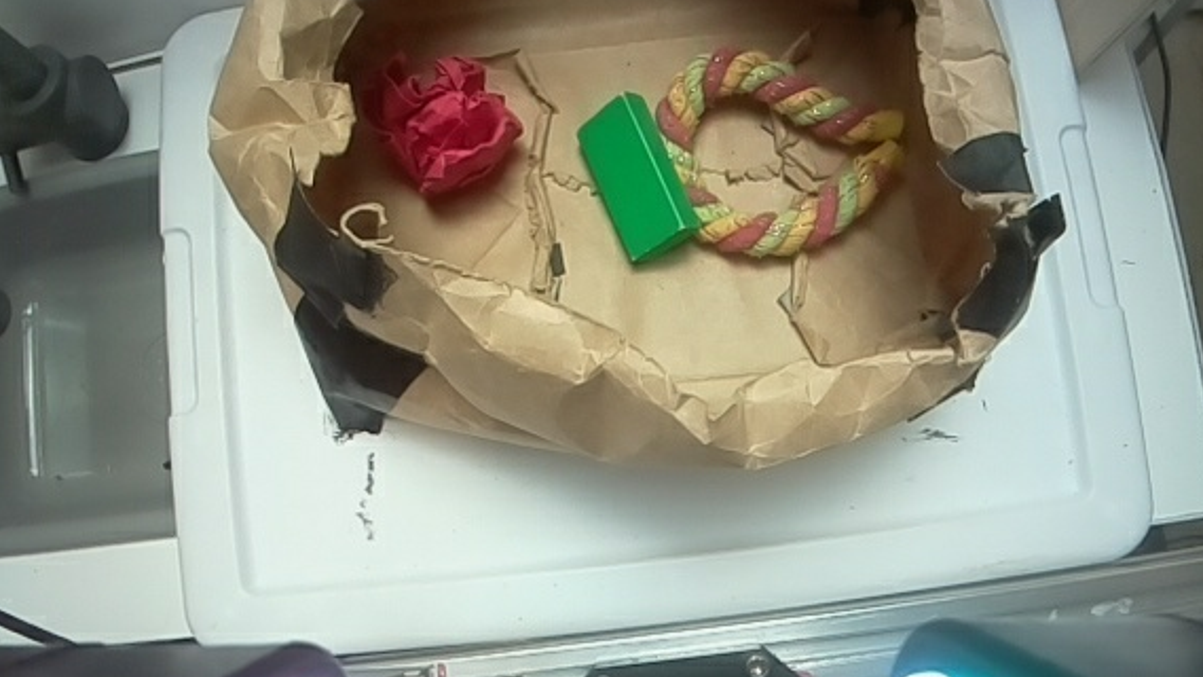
Measured end to end, the green block at pixel (x=633, y=176) is approximately 63 mm.
The width of the green block at pixel (x=633, y=176) is 32 mm.
The camera depth at the white lid at pixel (x=660, y=538) is 275 mm.
